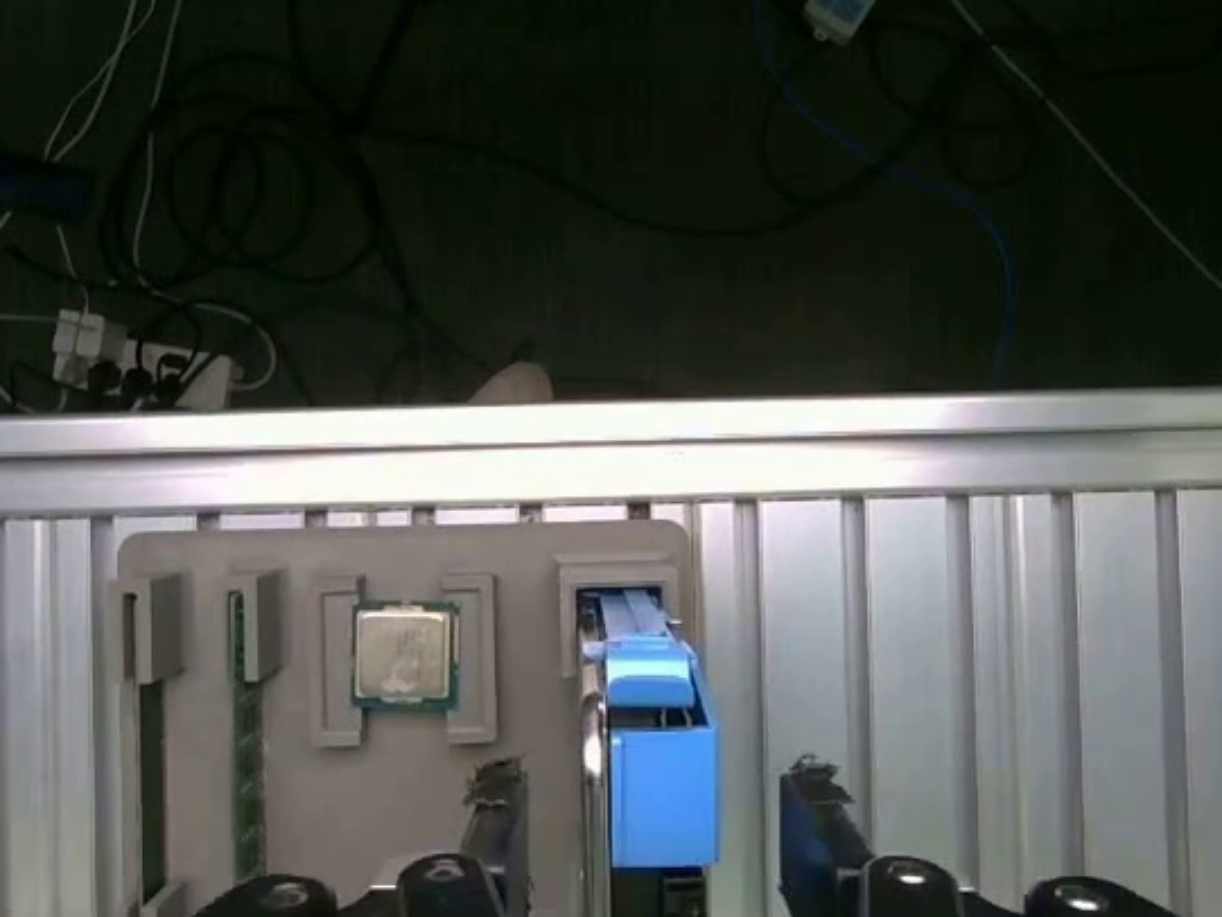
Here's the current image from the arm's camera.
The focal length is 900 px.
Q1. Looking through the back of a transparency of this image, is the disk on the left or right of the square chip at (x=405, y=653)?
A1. Left

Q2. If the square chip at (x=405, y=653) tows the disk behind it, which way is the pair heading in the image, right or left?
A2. Left

